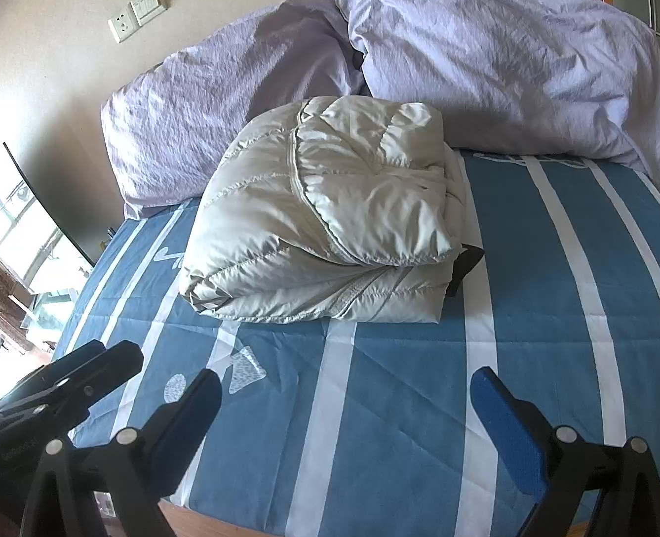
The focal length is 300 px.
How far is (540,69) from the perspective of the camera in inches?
11.98

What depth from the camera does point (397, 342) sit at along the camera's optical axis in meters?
0.264

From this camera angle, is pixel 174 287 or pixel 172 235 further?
pixel 172 235

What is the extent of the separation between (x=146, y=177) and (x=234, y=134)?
9.71 inches

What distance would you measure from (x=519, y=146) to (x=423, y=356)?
0.383 m

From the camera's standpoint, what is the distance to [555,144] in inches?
14.01

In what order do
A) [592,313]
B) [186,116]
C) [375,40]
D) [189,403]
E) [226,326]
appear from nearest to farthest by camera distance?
[189,403] < [592,313] < [226,326] < [375,40] < [186,116]

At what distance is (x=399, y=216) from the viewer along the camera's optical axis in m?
0.217

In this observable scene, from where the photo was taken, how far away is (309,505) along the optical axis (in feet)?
0.608

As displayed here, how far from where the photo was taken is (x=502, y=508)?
0.141m

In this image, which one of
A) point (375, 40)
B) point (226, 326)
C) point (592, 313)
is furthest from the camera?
point (375, 40)

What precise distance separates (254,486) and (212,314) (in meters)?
0.185

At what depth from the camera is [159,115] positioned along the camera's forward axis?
470 mm

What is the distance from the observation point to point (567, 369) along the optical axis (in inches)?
7.59

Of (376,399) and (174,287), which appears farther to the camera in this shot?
(174,287)

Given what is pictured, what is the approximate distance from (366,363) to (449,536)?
16.9 cm

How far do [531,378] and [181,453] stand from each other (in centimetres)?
25.7

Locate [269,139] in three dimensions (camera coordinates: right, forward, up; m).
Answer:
(-0.069, 0.317, 0.147)

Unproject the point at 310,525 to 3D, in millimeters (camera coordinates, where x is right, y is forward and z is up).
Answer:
(-19, 173, -201)

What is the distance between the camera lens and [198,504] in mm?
198

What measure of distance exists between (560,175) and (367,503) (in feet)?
1.638

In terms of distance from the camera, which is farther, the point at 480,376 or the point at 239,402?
the point at 239,402

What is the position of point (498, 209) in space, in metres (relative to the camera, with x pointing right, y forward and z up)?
(0.214, 0.339, 0.079)
